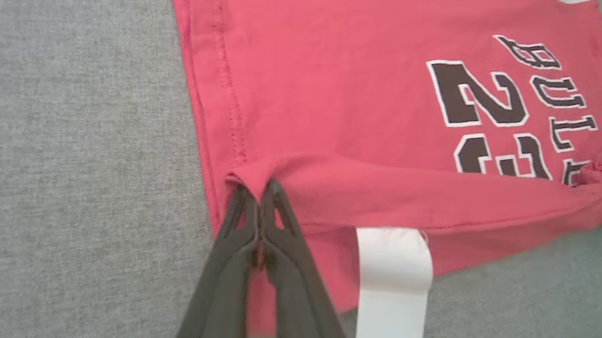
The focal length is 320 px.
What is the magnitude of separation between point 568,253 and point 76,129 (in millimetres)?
290

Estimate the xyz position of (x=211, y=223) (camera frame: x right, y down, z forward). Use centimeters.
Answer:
(-3.6, 2.2, 12.3)

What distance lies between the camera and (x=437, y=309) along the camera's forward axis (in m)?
0.164

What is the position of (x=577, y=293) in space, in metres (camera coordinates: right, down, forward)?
(0.176, 0.080, 0.218)

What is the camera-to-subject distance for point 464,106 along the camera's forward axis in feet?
0.670

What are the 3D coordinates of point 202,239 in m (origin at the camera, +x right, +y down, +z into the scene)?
(-0.039, 0.028, 0.123)

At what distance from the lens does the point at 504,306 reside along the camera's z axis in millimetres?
184

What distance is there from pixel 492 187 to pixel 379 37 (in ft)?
0.340

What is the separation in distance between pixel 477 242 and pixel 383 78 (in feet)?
0.328

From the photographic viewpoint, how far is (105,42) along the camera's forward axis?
0.125 meters

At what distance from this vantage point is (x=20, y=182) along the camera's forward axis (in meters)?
0.100

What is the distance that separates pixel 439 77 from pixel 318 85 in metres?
0.087

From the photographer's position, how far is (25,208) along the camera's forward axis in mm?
99

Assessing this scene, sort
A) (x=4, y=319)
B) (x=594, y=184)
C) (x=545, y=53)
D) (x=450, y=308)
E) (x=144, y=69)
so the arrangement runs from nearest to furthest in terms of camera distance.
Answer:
(x=4, y=319)
(x=144, y=69)
(x=450, y=308)
(x=594, y=184)
(x=545, y=53)

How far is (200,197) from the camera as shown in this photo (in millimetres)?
126

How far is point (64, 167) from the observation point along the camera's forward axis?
107 mm

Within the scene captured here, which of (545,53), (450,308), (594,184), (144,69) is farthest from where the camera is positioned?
(545,53)

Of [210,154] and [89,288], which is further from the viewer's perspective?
[210,154]

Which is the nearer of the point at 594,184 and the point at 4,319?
the point at 4,319

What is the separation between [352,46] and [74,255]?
0.171m

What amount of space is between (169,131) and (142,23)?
0.179ft

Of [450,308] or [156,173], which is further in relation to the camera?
[450,308]

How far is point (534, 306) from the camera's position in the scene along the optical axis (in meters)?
0.196
